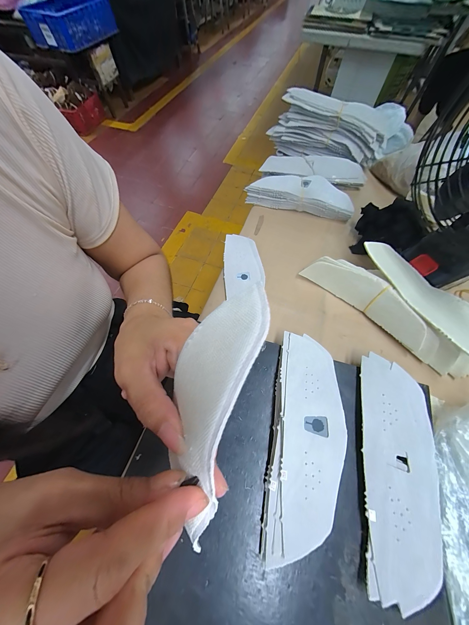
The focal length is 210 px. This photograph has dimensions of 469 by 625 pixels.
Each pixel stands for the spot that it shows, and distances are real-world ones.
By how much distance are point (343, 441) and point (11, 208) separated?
33.8 cm

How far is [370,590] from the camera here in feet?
0.563

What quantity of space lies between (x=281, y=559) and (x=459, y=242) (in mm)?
402

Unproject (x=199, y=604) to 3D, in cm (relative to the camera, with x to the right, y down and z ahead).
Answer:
(-2.9, 24.4, 17.7)

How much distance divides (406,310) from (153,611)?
1.316 ft

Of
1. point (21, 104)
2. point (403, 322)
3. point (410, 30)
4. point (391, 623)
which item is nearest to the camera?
point (21, 104)

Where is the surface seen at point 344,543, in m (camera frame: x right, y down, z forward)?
(0.101, 0.212, 0.194)

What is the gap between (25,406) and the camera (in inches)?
7.73

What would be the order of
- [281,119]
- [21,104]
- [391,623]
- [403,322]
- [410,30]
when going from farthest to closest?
[410,30]
[281,119]
[403,322]
[391,623]
[21,104]

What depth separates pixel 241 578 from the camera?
0.184 metres

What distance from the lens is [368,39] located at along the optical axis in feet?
3.766

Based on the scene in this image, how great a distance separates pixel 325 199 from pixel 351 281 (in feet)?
0.591

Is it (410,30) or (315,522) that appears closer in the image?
(315,522)

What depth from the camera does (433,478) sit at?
0.206 m

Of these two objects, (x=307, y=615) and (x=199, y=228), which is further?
(x=199, y=228)

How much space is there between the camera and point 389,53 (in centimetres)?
116.4

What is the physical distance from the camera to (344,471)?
0.219m

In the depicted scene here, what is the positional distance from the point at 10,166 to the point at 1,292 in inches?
3.61

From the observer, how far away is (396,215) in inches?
14.06

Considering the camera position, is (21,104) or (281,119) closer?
(21,104)

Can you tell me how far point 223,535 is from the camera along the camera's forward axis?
197 millimetres

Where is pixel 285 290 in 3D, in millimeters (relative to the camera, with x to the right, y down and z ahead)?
(86, -37, 354)

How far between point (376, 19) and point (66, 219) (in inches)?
74.70
